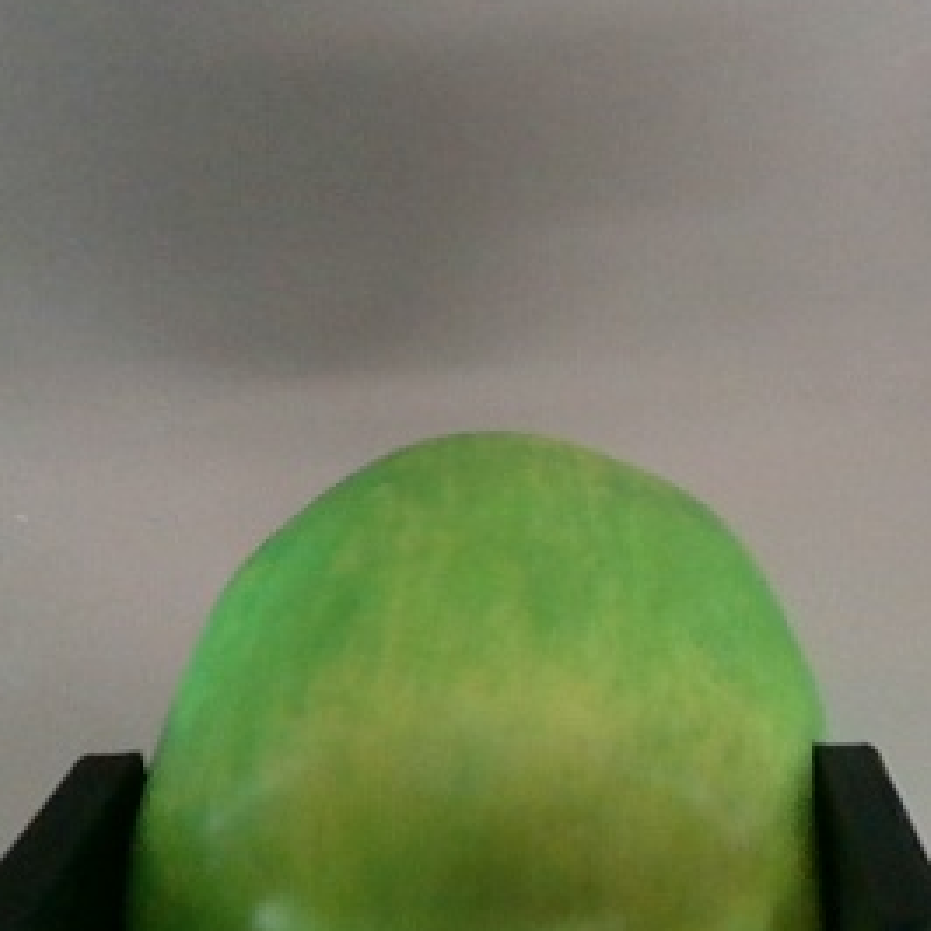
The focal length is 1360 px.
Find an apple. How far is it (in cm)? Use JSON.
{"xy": [477, 841], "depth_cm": 12.1}
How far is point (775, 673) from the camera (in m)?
0.145
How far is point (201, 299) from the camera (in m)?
0.334
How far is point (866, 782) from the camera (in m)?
0.139
